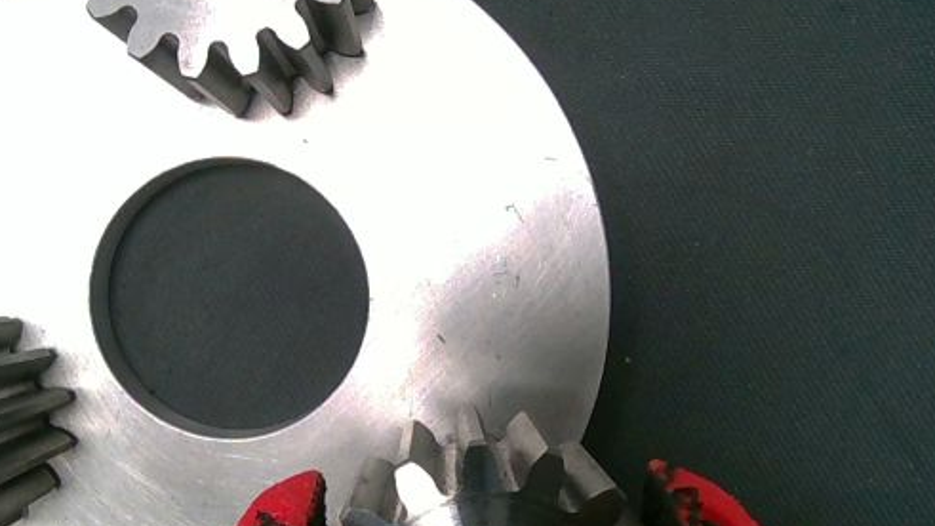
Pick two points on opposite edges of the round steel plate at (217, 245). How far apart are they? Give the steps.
Real size ≈ 10.6 cm
Endpoints: (23, 344), (544, 82)
Size in the image = √((544 - 23)² + (344 - 82)²) = 583 px
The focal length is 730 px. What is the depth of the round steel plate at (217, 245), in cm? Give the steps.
Depth = focal length · real size / size in the image = 730 · 10.6 / 583 = 13.3 cm
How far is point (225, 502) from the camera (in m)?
0.135
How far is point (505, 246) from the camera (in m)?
0.132
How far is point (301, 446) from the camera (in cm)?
13.5
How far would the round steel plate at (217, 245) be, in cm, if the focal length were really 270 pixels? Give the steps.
Depth = focal length · real size / size in the image = 270 · 10.6 / 583 = 4.9 cm
